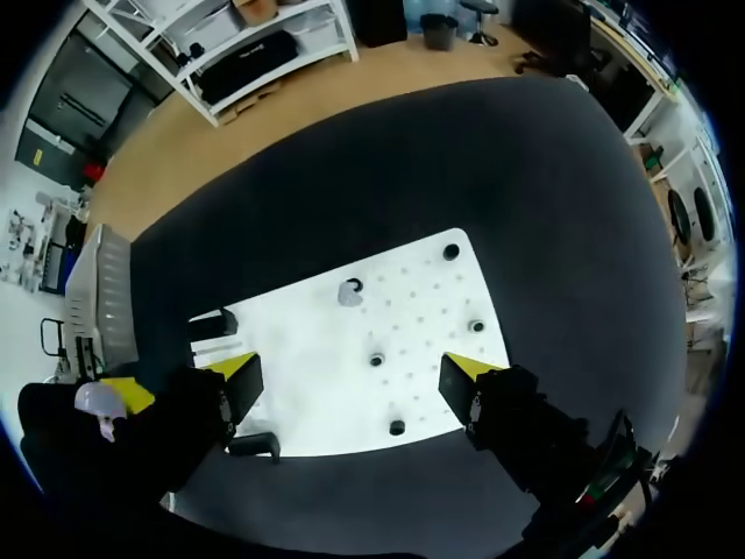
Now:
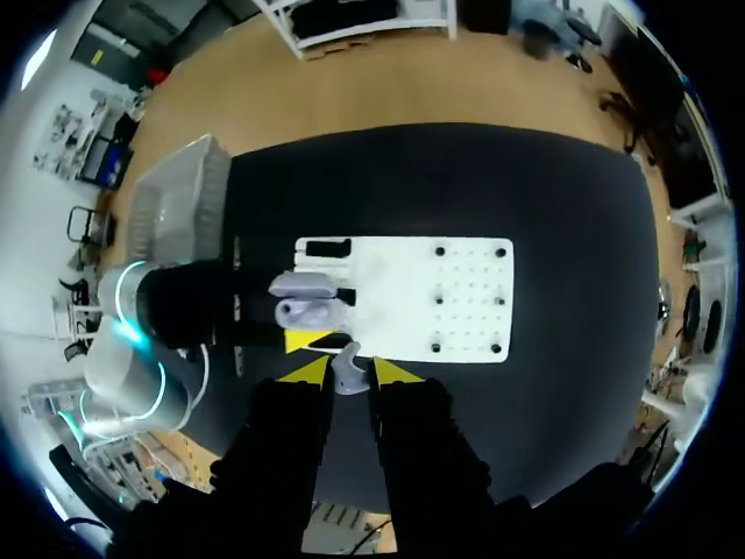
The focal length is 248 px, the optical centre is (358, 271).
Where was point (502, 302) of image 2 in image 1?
[479, 325]
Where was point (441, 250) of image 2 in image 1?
[357, 283]
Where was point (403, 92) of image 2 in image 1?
hidden
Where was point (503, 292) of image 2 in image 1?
[476, 310]
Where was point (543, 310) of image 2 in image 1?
[545, 308]
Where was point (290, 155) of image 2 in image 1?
[171, 223]
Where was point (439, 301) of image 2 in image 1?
[378, 359]
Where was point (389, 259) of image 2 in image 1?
[288, 319]
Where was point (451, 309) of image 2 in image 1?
[401, 364]
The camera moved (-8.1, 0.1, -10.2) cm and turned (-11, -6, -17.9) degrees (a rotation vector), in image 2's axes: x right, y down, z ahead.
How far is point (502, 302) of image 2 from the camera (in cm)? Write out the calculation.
Match in image 1: (479, 325)
Lens distortion: too large to triangulate
Estimated depth ≈ 26.4 cm
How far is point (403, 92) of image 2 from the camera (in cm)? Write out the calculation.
Match in image 1: hidden, so can't triangulate
Estimated depth ≈ 111.7 cm
